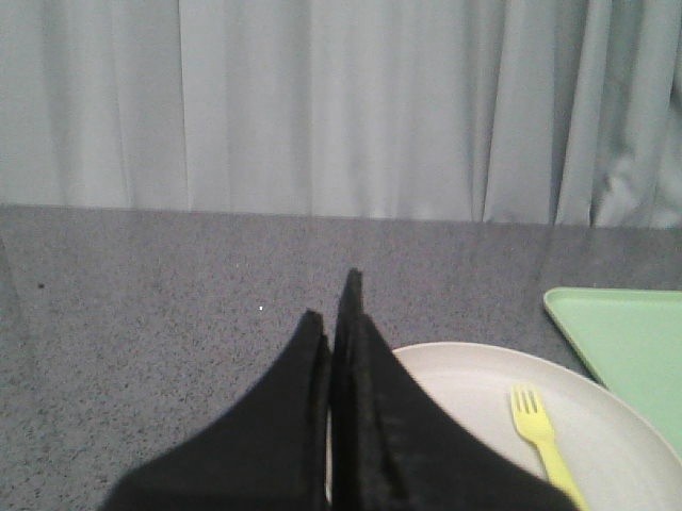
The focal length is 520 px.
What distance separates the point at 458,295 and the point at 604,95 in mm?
384

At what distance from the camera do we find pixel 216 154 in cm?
75.3

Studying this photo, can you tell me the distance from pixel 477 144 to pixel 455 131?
3.8 centimetres

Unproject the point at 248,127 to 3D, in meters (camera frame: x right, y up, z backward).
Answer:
(-0.131, 0.148, -0.738)

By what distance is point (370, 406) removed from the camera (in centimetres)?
8.1

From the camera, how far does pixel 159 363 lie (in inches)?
17.35

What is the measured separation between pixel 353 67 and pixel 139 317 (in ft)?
1.386

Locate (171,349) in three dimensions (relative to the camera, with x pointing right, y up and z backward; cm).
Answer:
(-14.9, -10.3, -45.9)

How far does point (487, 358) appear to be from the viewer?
42.8 centimetres

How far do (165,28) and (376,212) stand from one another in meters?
0.382

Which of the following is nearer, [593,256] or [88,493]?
[88,493]

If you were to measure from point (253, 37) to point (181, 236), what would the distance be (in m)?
0.279

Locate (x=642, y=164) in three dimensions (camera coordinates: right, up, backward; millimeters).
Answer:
(434, 97, -762)

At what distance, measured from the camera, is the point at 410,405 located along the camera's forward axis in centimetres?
8.1

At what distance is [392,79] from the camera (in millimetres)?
714

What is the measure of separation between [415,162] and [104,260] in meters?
0.431

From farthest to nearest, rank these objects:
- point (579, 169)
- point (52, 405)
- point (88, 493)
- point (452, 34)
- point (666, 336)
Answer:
point (579, 169) > point (452, 34) > point (666, 336) > point (52, 405) > point (88, 493)

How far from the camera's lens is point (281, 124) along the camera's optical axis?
73.7cm

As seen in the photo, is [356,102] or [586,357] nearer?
[586,357]

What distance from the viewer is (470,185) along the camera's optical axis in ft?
2.534

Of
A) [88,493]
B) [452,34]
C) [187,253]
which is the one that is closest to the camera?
[88,493]

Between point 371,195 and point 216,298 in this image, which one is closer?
point 216,298

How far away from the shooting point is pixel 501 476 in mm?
63
